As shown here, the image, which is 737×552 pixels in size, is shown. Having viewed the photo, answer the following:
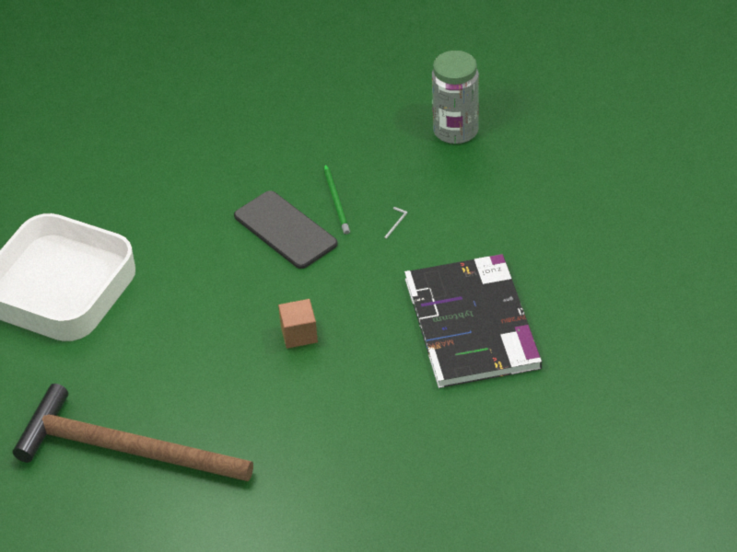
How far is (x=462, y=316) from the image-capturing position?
7.922 ft

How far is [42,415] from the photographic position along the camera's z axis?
2314 millimetres

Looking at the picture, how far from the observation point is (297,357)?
94.40 inches

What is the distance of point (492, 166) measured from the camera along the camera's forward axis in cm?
263.5

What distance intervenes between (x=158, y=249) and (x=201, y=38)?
463 millimetres

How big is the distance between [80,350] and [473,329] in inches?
20.33

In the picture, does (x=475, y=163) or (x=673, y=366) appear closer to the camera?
(x=673, y=366)

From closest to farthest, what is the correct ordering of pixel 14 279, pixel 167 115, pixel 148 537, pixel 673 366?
1. pixel 148 537
2. pixel 673 366
3. pixel 14 279
4. pixel 167 115

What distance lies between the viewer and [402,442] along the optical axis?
90.23 inches

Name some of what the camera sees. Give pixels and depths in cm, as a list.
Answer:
- pen [336,201]: 258.6 cm
- phone [286,229]: 255.2 cm

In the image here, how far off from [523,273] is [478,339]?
0.147m

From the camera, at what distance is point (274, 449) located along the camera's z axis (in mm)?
2294

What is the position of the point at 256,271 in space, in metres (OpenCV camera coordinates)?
(-0.153, -0.006, 2.509)

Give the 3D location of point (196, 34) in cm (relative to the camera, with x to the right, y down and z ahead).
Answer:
(-26.8, -37.7, 287.3)

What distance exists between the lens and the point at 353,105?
8.989 feet

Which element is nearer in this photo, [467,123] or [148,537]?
[148,537]

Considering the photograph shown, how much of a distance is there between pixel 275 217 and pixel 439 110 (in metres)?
0.285

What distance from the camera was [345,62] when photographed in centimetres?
281.0
